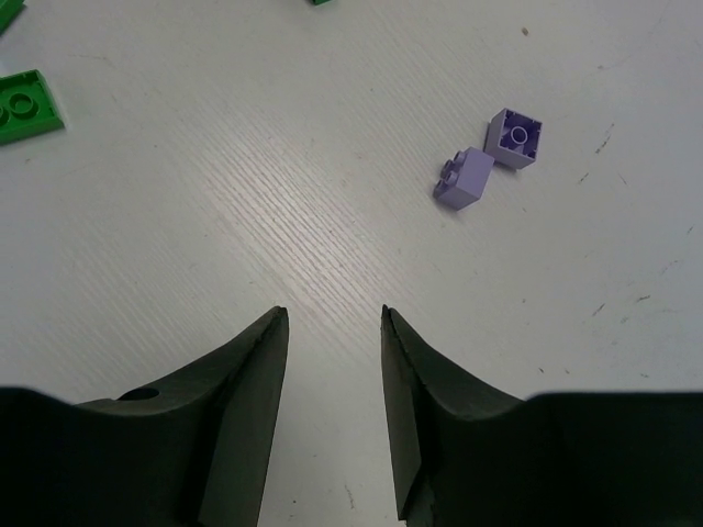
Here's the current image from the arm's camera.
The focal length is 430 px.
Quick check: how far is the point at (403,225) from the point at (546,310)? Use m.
0.13 meters
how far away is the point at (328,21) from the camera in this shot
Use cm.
31 centimeters
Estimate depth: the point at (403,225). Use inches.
12 inches
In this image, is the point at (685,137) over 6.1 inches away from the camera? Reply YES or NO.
YES
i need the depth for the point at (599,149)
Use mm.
347 millimeters
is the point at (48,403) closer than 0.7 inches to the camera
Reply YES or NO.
NO
